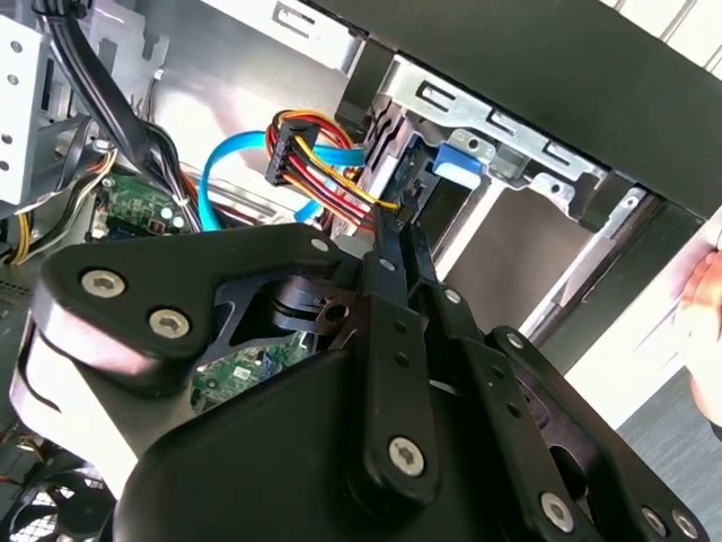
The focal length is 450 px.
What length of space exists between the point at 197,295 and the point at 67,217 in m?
0.299

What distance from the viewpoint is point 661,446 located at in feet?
5.706

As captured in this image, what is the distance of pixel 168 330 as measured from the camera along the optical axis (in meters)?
0.070

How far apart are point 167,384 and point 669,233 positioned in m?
0.165

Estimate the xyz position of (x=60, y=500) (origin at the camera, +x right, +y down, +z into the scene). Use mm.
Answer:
(-226, 175, 333)

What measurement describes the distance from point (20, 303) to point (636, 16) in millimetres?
444

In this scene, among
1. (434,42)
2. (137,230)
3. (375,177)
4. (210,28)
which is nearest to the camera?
(434,42)

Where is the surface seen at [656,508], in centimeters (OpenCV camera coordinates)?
(5.3, 4.3, 7.9)

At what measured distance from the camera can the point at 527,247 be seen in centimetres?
23.6

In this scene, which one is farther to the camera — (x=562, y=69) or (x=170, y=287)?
(x=562, y=69)

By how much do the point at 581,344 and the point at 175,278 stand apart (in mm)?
158

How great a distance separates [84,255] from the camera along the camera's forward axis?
7.4cm

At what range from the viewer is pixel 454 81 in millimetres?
134

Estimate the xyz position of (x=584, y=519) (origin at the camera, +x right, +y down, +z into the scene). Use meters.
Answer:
(0.034, 0.038, 0.066)

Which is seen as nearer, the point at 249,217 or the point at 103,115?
the point at 103,115

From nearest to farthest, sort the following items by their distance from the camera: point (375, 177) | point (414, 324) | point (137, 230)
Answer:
point (414, 324) → point (375, 177) → point (137, 230)

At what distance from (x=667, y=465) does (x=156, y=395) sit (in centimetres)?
229.1

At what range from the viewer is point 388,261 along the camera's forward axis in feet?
0.402

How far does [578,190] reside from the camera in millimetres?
159

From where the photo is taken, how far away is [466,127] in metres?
0.141

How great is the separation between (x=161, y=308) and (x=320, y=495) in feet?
0.127

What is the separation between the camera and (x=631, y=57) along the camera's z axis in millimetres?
127

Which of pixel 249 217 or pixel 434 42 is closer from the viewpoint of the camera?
pixel 434 42
